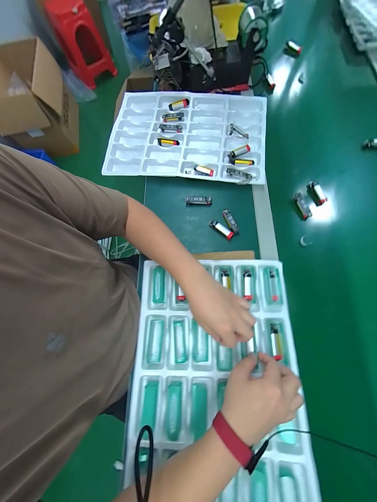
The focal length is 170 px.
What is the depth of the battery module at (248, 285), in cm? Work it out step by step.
Edges: (246, 269), (248, 301)
Real span ≈ 7.0 cm
Apparent span = √((248 - 246)² + (301 - 269)²) = 32 px
Depth = focal length × real span / apparent span = 170 × 7.0 / 32 = 37.2 cm
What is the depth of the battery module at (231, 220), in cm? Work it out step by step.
Edges: (224, 209), (237, 233)
Real span ≈ 6.8 cm
Apparent span = √((237 - 224)² + (233 - 209)²) = 27 px
Depth = focal length × real span / apparent span = 170 × 6.8 / 27 = 42.8 cm
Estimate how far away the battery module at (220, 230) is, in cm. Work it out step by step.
Edges: (210, 220), (232, 237)
Real span ≈ 6.9 cm
Apparent span = √((232 - 210)² + (237 - 220)²) = 28 px
Depth = focal length × real span / apparent span = 170 × 6.9 / 28 = 41.9 cm
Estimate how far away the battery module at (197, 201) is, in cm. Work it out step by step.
Edges: (185, 200), (212, 201)
Real span ≈ 7.1 cm
Apparent span = √((212 - 185)² + (201 - 200)²) = 27 px
Depth = focal length × real span / apparent span = 170 × 7.1 / 27 = 44.7 cm
